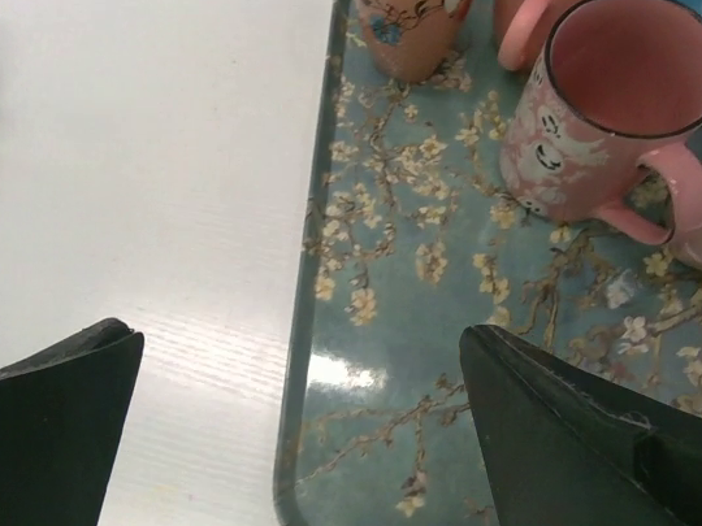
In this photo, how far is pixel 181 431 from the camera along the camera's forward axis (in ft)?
1.180

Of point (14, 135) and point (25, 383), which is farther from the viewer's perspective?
point (14, 135)

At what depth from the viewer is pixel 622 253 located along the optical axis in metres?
0.380

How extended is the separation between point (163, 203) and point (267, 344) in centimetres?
13.3

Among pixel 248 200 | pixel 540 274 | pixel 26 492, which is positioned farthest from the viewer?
pixel 248 200

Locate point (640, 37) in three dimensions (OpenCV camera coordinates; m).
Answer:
(0.156, -0.122, 0.313)

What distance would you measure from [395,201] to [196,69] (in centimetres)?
19.5

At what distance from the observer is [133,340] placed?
0.467 feet

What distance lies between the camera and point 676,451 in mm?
67

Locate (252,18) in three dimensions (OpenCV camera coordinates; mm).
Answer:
(-80, -200, 451)

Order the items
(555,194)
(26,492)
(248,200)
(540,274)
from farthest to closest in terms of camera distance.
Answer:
(248,200) → (540,274) → (555,194) → (26,492)

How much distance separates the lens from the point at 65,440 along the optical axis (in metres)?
0.100

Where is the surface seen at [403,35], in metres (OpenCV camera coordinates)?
(0.033, -0.143, 0.356)

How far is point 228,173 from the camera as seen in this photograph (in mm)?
412

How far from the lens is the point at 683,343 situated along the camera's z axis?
36.3cm

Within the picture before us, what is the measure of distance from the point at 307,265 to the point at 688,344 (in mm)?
245

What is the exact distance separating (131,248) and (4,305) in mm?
101

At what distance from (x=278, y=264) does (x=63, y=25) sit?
0.289 m

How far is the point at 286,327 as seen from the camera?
377mm

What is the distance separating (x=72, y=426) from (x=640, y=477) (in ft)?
0.312

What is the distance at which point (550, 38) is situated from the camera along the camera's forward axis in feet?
0.953

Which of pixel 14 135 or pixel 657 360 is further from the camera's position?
pixel 14 135
